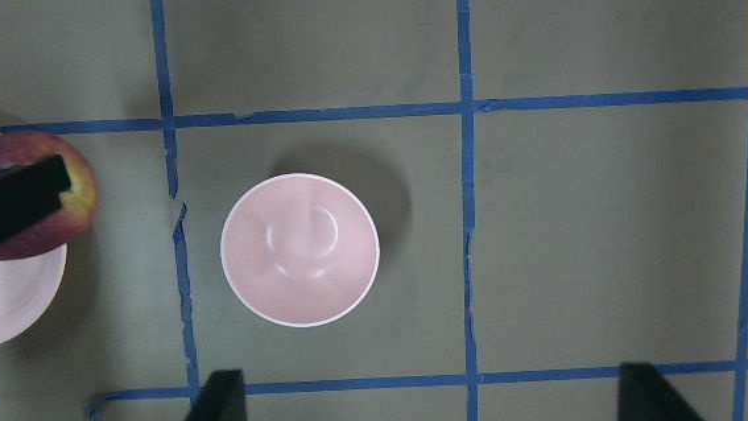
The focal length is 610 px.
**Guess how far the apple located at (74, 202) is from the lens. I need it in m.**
0.433 m.

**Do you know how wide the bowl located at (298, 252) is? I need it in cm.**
12.3 cm.

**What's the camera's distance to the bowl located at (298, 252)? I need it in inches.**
20.2 in.

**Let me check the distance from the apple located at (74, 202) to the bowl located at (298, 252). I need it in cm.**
17.4 cm.

